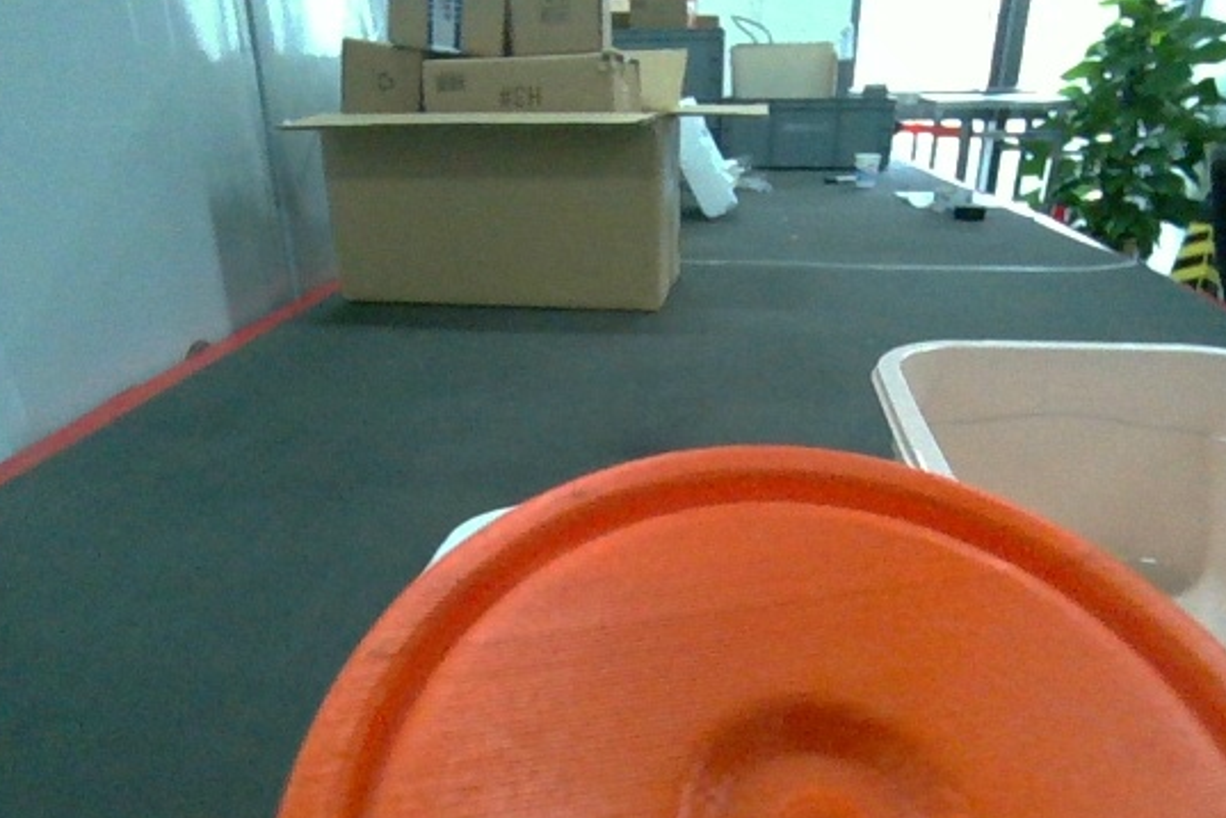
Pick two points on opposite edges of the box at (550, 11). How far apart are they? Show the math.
Real size: about 12.6 cm
Opposite edges: (510, 11), (608, 11)
Size in the image = 608 - 510 = 98 px
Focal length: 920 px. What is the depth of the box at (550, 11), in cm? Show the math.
Depth = focal length * real size / size in the image = 920 * 12.6 / 98 = 118.3 cm
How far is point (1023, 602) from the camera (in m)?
0.086
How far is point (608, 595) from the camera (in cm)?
8.8
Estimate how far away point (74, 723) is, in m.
0.482
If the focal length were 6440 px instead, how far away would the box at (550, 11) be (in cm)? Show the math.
Depth = focal length * real size / size in the image = 6440 * 12.6 / 98 = 828.0 cm
